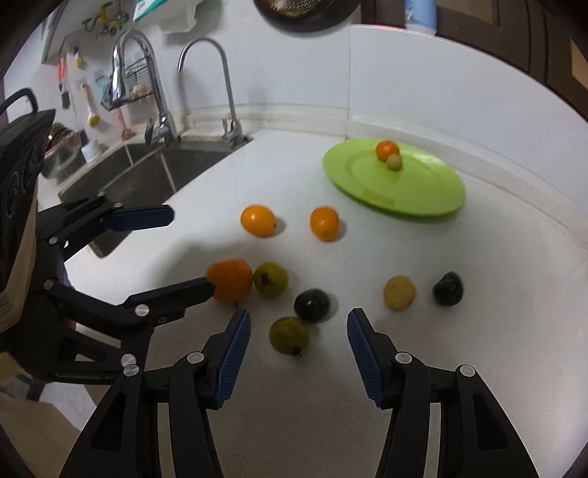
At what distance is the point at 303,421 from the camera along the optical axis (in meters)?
0.118

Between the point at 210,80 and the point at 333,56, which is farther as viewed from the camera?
the point at 210,80

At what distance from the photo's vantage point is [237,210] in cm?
28.0

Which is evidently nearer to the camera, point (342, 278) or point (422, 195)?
point (342, 278)

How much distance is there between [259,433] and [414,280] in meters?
0.182

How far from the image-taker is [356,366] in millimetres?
144

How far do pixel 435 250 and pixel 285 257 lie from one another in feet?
0.524

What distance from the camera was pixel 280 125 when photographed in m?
0.484

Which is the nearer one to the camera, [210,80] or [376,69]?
[376,69]

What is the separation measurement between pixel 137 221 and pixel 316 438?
0.199m

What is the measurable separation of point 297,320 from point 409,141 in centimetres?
39.2

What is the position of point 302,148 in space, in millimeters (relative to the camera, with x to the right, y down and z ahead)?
(16, -166, 402)

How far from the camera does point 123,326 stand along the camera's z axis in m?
0.081

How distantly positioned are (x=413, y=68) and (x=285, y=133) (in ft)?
0.994

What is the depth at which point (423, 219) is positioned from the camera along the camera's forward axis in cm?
25.0

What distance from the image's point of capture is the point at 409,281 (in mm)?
164

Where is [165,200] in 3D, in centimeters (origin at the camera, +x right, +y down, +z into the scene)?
(-21.3, -6.7, 33.7)

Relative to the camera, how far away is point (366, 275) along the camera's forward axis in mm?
201

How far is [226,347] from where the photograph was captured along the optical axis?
0.268 feet

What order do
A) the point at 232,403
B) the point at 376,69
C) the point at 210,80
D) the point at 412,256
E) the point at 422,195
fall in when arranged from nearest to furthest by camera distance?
the point at 232,403, the point at 412,256, the point at 422,195, the point at 376,69, the point at 210,80

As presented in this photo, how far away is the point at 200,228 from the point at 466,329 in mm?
301

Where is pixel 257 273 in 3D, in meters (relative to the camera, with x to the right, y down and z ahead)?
(-0.029, 0.028, 0.181)

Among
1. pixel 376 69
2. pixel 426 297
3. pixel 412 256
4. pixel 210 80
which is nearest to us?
pixel 426 297
